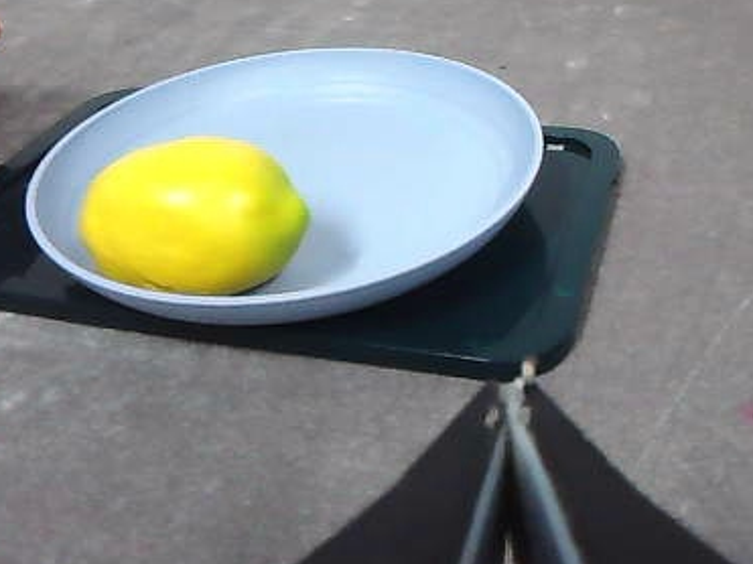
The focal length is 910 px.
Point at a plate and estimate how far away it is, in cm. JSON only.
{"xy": [408, 151], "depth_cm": 40.4}
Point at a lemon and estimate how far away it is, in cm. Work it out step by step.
Pixel: (201, 216)
Opposite edges: (80, 215), (307, 215)
Apparent size = 307 - 80 = 227 px
True size ≈ 7.6 cm
Distance = focal length * true size / apparent size = 910 * 7.6 / 227 = 30.5 cm
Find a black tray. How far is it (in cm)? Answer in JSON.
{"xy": [514, 301], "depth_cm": 32.7}
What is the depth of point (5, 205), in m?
0.389
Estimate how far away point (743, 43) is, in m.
0.524
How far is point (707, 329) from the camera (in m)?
0.322
